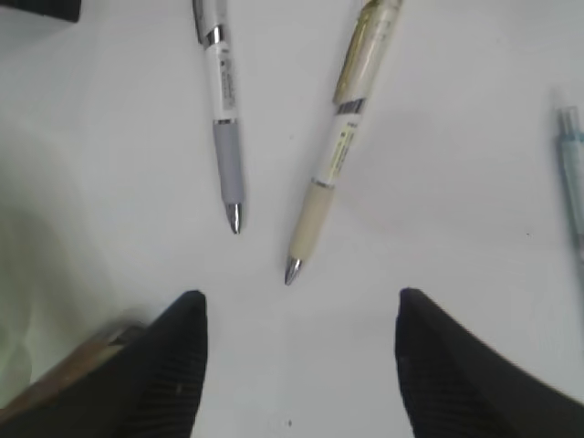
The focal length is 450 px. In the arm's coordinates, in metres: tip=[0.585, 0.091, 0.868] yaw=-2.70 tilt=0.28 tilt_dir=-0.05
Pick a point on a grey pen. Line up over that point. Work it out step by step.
Grey pen: at (224, 137)
Where the gripper would land: (351, 222)
Offset right in the picture ~ -0.061 m
Offset up in the picture ~ 0.040 m
Picture right, in the arm's axes = (cos(yaw), sin(yaw)) = (cos(-2.70), sin(-2.70)) = (-0.904, -0.427)
Picture up, in the arm's axes = (-sin(yaw), cos(yaw)) = (0.427, -0.904)
Move = offset right * picture right + offset up * picture up = -0.061 * (-0.904, -0.427) + 0.040 * (0.427, -0.904) = (0.072, -0.010) m
New position = tip + move = (0.585, 0.091) + (0.072, -0.010) = (0.657, 0.081) m
Length of the move = sqrt(0.072**2 + (-0.010)**2) = 0.073 m
Lined up before the move (within 0.02 m)? 0.073 >= 0.02, so no
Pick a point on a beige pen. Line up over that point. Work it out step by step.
Beige pen: at (333, 155)
Where the gripper would land: (351, 222)
Offset right in the picture ~ -0.009 m
Offset up in the picture ~ 0.033 m
Picture right, in the arm's axes = (cos(yaw), sin(yaw)) = (cos(-2.70), sin(-2.70)) = (-0.904, -0.427)
Picture up, in the arm's axes = (-sin(yaw), cos(yaw)) = (0.427, -0.904)
Move = offset right * picture right + offset up * picture up = -0.009 * (-0.904, -0.427) + 0.033 * (0.427, -0.904) = (0.022, -0.026) m
New position = tip + move = (0.585, 0.091) + (0.022, -0.026) = (0.607, 0.065) m
Length of the move = sqrt(0.022**2 + (-0.026)**2) = 0.034 m
Lined up before the move (within 0.02 m)? 0.034 >= 0.02, so no
